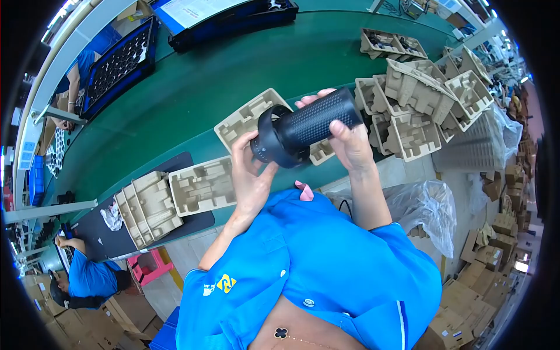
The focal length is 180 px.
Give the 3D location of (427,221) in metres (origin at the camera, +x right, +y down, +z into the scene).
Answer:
(0.557, 0.160, 0.467)

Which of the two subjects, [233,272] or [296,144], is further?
[296,144]

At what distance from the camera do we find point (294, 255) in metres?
0.199

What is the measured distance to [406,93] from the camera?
34.7cm

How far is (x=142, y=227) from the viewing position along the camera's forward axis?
1.550 ft

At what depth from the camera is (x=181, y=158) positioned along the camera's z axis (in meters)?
0.608

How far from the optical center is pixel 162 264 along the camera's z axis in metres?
1.203

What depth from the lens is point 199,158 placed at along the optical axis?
2.028 feet

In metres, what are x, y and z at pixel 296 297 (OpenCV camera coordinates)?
(0.020, 0.122, 0.153)

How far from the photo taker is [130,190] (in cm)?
46.6

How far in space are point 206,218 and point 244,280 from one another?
46.0cm

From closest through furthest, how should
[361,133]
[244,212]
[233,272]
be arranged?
[233,272]
[361,133]
[244,212]

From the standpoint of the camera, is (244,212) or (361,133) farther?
(244,212)

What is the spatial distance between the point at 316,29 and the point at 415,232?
109.5 centimetres

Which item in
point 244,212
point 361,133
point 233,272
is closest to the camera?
point 233,272

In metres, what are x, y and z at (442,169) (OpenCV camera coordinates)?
(1.701, -0.084, 1.226)

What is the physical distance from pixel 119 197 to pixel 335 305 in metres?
0.707

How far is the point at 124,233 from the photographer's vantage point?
1.999 ft

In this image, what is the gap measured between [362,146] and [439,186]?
638mm

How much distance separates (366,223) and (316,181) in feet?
1.171

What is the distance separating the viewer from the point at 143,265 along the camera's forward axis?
1.347m

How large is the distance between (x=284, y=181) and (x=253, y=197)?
34.6 centimetres
